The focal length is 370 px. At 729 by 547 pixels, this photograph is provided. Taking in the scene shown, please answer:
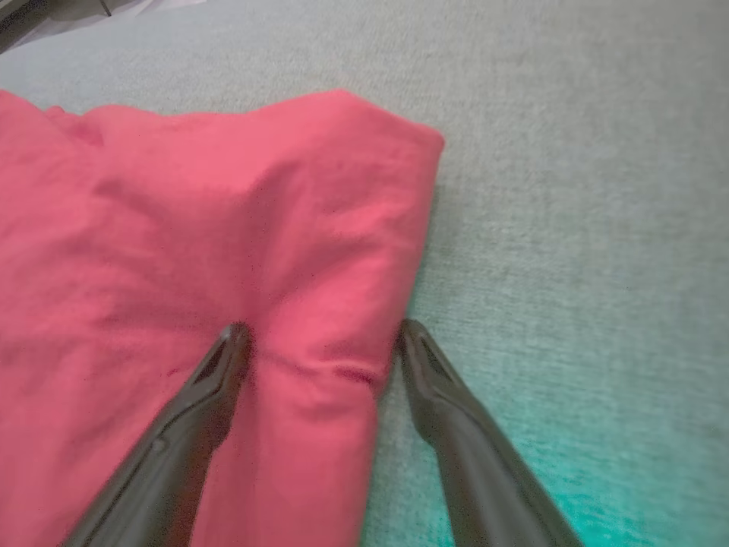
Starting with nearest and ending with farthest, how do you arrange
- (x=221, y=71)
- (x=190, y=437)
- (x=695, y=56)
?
1. (x=190, y=437)
2. (x=695, y=56)
3. (x=221, y=71)

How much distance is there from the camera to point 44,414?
87mm

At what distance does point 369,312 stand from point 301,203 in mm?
35

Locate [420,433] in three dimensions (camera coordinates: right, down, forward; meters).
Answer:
(0.013, 0.037, 0.086)

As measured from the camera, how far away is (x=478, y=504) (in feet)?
0.20

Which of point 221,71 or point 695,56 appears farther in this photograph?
point 221,71

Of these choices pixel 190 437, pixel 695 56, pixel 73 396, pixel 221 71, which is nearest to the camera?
pixel 190 437

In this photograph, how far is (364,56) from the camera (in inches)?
7.70

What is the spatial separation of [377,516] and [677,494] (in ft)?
0.21

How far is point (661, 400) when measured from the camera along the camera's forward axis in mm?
89

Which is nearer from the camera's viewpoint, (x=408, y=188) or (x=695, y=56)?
(x=408, y=188)

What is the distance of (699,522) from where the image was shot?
0.08 m

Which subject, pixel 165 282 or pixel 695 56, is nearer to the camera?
pixel 165 282

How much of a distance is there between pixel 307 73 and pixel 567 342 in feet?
0.56

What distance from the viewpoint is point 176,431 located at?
0.07m

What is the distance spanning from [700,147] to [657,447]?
0.10 meters

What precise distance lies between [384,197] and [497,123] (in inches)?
2.67

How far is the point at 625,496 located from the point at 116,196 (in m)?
0.15

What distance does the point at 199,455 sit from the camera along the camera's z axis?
67mm

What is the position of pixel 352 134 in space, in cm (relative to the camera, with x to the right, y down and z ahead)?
(-0.4, -3.9, 10.9)

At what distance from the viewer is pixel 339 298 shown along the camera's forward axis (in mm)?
96

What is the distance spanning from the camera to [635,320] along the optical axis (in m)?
0.10

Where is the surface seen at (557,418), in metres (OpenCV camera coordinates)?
(0.045, 0.034, 0.090)
